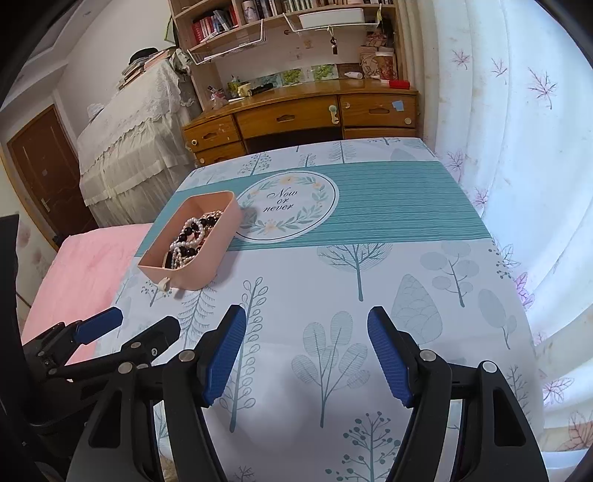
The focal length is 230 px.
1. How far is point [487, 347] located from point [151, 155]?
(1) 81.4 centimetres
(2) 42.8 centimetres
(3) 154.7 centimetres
3
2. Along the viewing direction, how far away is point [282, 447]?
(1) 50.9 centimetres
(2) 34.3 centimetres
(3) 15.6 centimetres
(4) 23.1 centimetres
3
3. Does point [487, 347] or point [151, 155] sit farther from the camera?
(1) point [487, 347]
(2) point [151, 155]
2
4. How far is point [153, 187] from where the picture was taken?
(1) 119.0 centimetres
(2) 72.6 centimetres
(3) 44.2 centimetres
1
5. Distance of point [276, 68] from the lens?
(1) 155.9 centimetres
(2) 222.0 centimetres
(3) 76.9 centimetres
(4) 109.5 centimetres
4
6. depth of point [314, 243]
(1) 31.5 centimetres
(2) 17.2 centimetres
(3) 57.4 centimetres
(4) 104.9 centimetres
1
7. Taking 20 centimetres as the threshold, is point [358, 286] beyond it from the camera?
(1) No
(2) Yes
2
